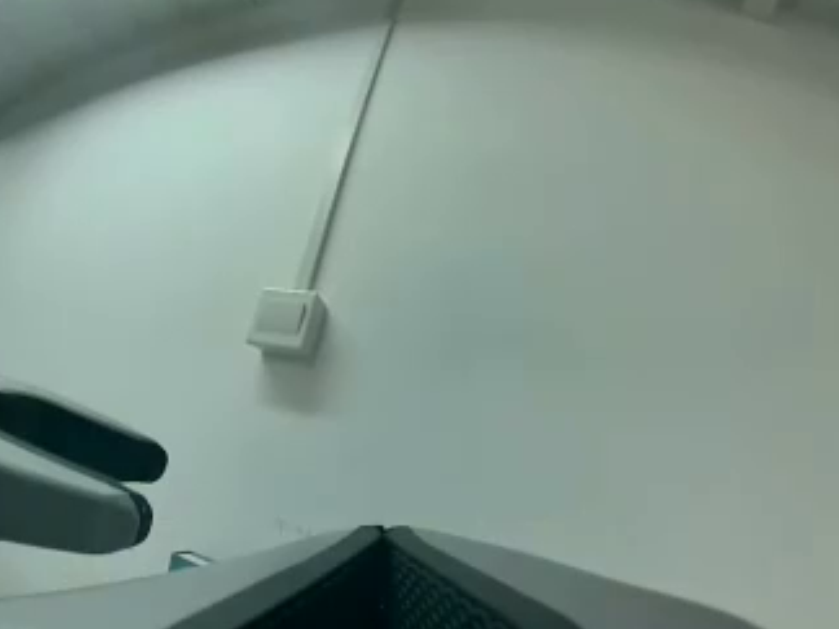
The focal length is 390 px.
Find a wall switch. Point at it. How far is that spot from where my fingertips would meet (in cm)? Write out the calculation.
Where the fingertips would meet: at (369, 524), depth ≈ 10.7 cm
Wall switch: at (286, 330), depth ≈ 50.3 cm
Ahead = object depth - fingertip depth = 50.3 - 10.7 = 39.6 cm
Right of the fingertips ≈ -13.4 cm
Down from the fingertips ≈ -6.7 cm
Distance = √(ahead² + right² + down²) = √(39.6² + (-13.4)² + (-6.7)²) = 42.3 cm
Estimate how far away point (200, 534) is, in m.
0.469
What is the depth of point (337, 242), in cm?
59.3
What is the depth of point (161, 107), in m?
0.908
